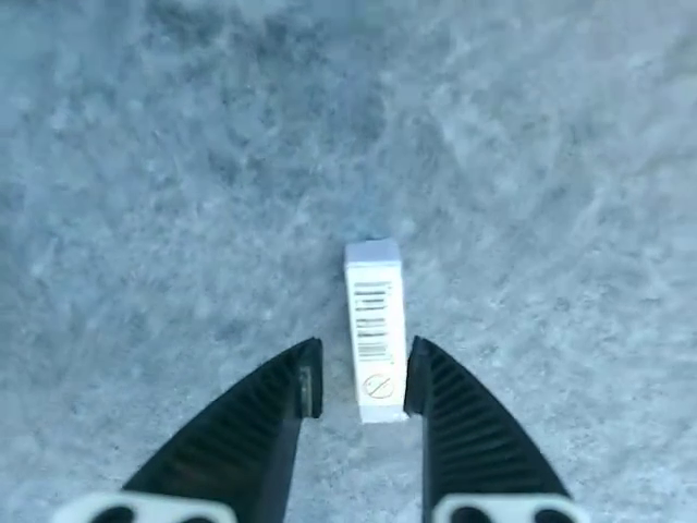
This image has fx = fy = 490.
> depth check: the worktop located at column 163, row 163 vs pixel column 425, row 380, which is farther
As for the worktop located at column 163, row 163 and pixel column 425, row 380, the farther away is the worktop located at column 163, row 163.
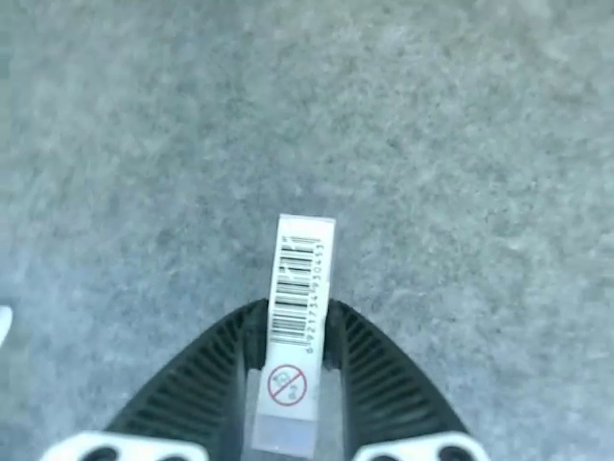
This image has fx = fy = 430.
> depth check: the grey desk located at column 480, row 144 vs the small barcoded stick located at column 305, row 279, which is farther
As for the grey desk located at column 480, row 144 and the small barcoded stick located at column 305, row 279, the farther away is the grey desk.
